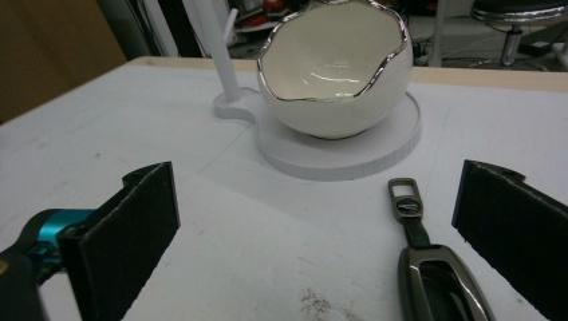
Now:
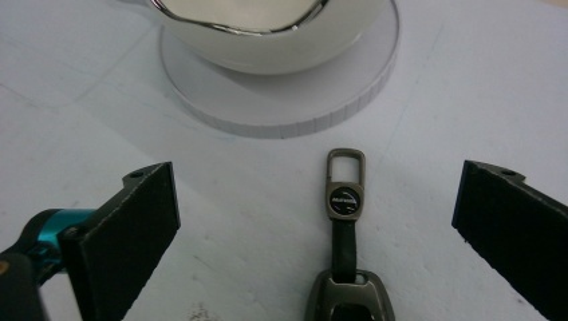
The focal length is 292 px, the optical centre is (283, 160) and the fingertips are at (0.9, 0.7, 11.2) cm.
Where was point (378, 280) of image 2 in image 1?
[449, 249]
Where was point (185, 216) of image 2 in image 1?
[286, 232]
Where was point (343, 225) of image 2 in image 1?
[412, 221]
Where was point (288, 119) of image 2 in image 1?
[355, 162]
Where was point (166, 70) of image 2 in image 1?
[260, 148]
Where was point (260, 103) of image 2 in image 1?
[332, 156]
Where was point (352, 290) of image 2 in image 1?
[431, 252]
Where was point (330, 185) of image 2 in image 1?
[394, 199]
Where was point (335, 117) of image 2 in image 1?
[388, 161]
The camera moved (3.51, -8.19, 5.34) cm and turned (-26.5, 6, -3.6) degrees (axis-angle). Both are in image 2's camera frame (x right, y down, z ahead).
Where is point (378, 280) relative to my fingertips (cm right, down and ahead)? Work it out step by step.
Same point in image 1: (449, 249)
Lens distortion: small
With the camera's turn undone = (449, 249) rotated by (26.5, -6, 3.6) degrees = (404, 118)
Shift in y = 118 - 280 = -162 px
Pixels from centre = 118 - 160 = -42 px
Depth = (focal length × move down - pixels from centre × move ahead) / shift = (292 × (-8.19) - (-42) × 5.34) / (-162) = (-2391.48 - (-224.28)) / (-162) = -2167.2 / (-162) = 13.4 cm
Right of the camera = (x - centre x) × depth / focal length = (378 - 283) × 13.4 / 292 = 4.4 cm
Down from the camera = (y - centre y) × depth / focal length = (280 - 160) × 13.4 / 292 = 5.5 cm
Offset = (right, down, depth) - fingertips = (4.4, 5.5, 13.4) - (0.9, 0.7, 11.2) = (3.5, 4.8, 2.2) cm
If I closed now, would that point be between the fingertips? no
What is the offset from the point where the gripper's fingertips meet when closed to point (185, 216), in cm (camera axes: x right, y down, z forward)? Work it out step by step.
Same point in image 1: (286, 232)
Lens distortion: small
With the camera's turn undone = (286, 232) rotated by (26.5, -6, 3.6) degrees = (255, 93)
Shift in y = 93 - 216 = -123 px
Pixels from centre = 93 - 160 = -67 px
Depth = (focal length × move down - pixels from centre × move ahead) / shift = (292 × (-8.19) - (-67) × 5.34) / (-123) = (-2391.48 - (-357.78)) / (-123) = -2033.7 / (-123) = 16.5 cm
Right of the camera = (x - centre x) × depth / focal length = (185 - 283) × 16.5 / 292 = -5.5 cm
Down from the camera = (y - centre y) × depth / focal length = (216 - 160) × 16.5 / 292 = 3.2 cm
Offset = (right, down, depth) - fingertips = (-5.5, 3.2, 16.5) - (0.9, 0.7, 11.2) = (-6.4, 2.5, 5.3) cm
If I closed now, would that point be between the fingertips? no
